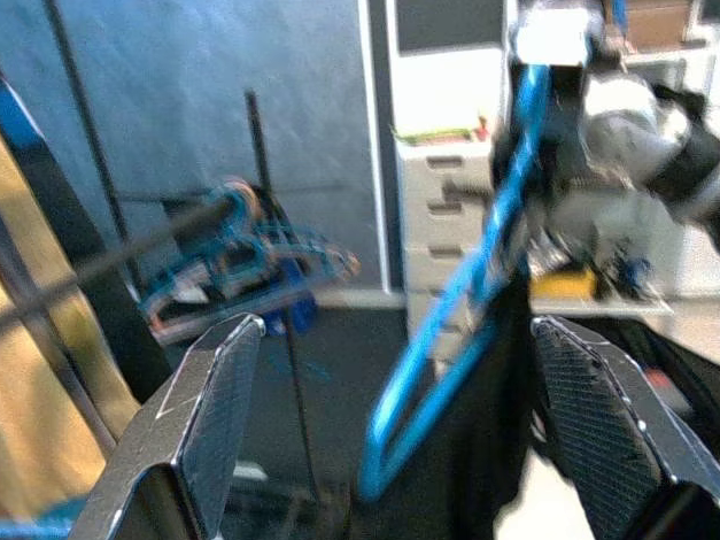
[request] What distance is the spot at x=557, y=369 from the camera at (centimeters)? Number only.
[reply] 10.0
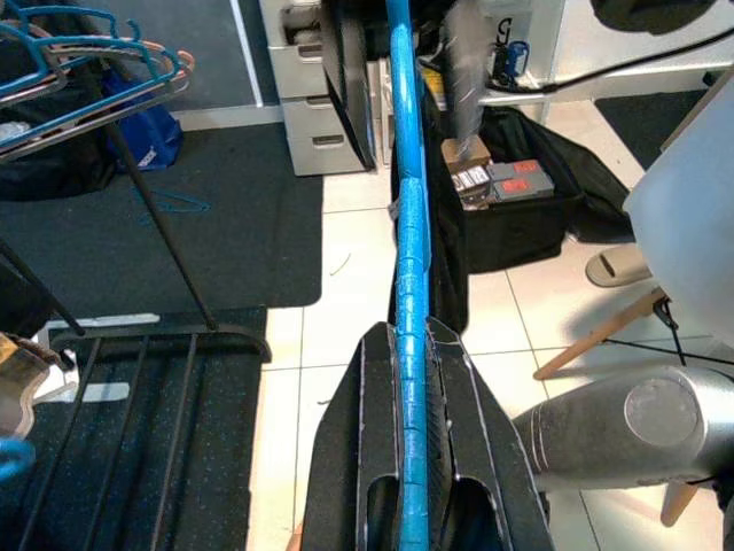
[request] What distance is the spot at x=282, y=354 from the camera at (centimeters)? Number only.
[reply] 114.3
